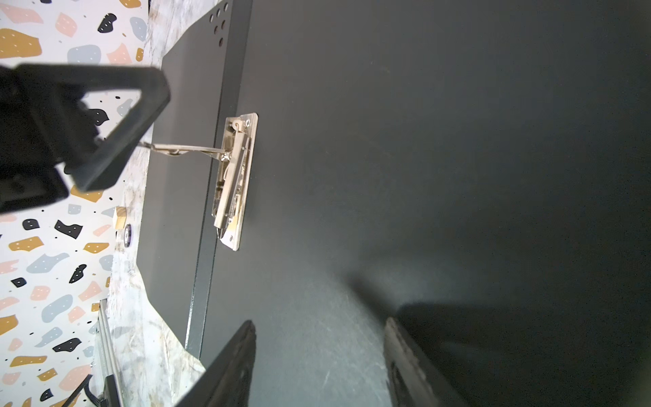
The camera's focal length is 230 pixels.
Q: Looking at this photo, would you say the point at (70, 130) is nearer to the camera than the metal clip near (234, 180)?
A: yes
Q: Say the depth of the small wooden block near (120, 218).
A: ~43.8 cm
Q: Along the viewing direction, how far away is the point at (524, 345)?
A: ~7.0 cm
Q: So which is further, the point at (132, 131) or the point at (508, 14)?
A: the point at (132, 131)
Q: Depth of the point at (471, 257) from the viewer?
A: ~8.1 cm
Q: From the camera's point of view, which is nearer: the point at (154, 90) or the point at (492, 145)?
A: the point at (492, 145)
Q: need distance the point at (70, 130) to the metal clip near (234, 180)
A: ~9.0 cm
